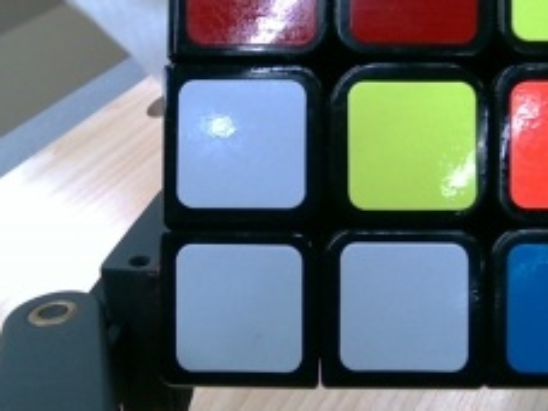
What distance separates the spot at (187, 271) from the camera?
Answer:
About 7.1 cm
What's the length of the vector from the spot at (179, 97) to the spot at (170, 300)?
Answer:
About 2.7 cm
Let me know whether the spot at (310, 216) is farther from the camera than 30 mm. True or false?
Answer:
True
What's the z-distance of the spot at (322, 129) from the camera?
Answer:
About 6.8 cm
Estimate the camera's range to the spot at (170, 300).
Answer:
About 7.2 cm
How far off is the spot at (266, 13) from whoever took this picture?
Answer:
About 6.7 cm
